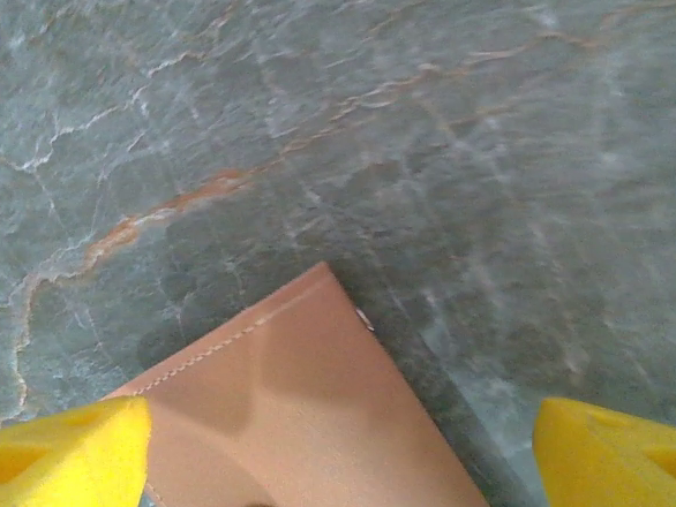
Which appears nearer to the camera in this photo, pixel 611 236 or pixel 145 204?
pixel 611 236

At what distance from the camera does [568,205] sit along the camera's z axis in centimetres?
9.6

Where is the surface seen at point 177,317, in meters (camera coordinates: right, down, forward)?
(-0.044, 0.017, 0.123)

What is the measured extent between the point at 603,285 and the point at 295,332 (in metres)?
0.070

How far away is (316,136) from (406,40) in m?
0.029

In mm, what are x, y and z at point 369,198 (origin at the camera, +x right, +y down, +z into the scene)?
(7, -13, 105)

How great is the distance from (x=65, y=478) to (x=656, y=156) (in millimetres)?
121

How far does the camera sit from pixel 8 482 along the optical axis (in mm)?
62

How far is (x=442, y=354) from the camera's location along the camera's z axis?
0.109 meters

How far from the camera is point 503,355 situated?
105 millimetres

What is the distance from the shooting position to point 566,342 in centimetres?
10.2

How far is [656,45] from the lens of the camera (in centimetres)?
8.7

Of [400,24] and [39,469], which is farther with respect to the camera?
[400,24]

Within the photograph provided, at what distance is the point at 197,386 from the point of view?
0.112 m

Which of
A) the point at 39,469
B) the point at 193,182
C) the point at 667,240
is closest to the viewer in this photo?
the point at 39,469

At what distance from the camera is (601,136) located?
0.304 ft

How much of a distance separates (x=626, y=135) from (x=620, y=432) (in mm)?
58

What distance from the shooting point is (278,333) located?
106 millimetres

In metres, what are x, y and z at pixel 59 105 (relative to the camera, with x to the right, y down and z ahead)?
(-0.074, -0.039, 0.119)

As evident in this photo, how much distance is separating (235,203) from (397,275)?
4.4cm

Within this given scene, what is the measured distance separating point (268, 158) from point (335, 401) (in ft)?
0.198

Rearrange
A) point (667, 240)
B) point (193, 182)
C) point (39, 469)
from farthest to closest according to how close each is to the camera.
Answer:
point (193, 182) → point (667, 240) → point (39, 469)

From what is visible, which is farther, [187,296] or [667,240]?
[187,296]
